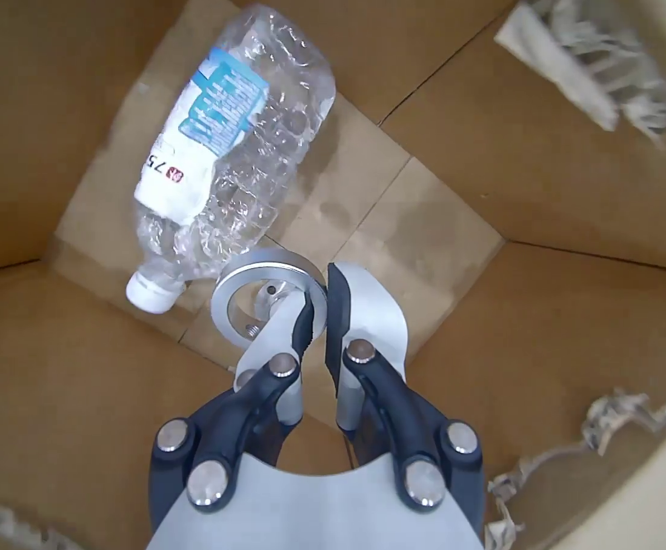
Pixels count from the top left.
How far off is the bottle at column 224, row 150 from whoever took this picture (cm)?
Roughly 15.2 centimeters.
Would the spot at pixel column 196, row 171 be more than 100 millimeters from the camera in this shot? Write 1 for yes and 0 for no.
1
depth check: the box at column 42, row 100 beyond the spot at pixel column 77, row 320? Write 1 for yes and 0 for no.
0
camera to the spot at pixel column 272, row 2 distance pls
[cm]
14.9 centimeters or so.
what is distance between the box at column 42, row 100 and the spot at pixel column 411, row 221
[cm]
My estimate is 23.3 centimeters.
